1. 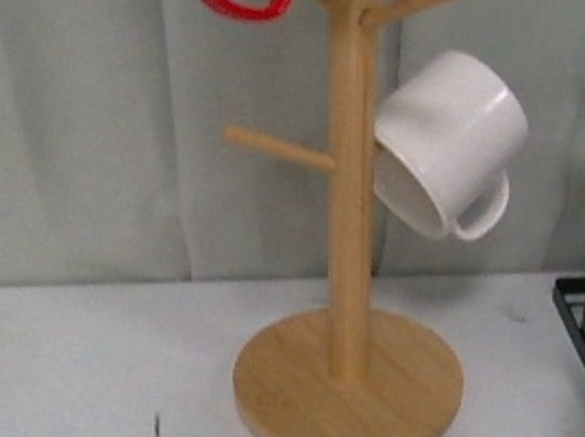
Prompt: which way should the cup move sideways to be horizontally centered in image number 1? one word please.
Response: left

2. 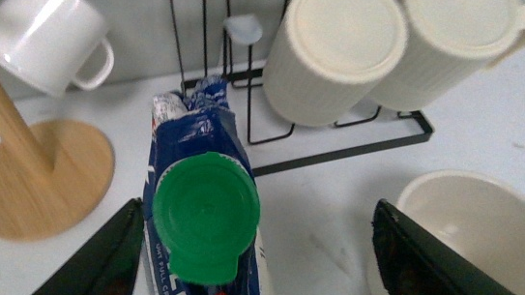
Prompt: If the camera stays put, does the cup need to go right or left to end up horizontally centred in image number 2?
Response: right

